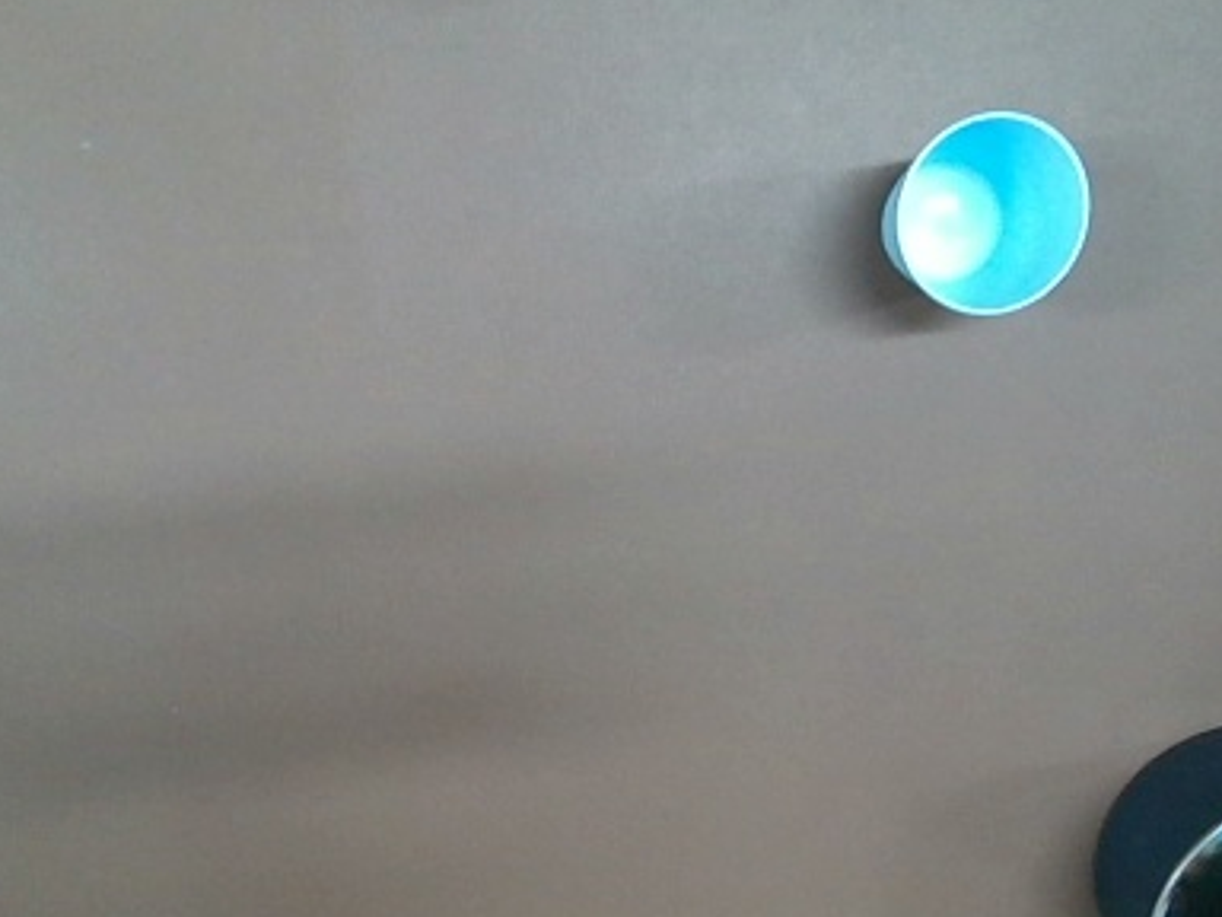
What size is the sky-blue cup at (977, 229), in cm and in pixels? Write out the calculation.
True span ≈ 8.4 cm
Endpoints: (921, 286), (1067, 140)
Apparent span = √((1067 − 921)² + (286 − 140)²) = 206 px
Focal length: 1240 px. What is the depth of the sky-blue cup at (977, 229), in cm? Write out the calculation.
Distance from the camera = focal length × true span ÷ apparent span = 1240 × 8.4 ÷ 206 = 50.6 cm
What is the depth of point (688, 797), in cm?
65.6
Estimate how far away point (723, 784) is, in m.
0.653
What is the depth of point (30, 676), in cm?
64.5
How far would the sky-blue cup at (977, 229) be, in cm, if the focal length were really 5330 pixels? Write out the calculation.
Distance from the camera = focal length × true span ÷ apparent span = 5330 × 8.4 ÷ 206 = 217.3 cm
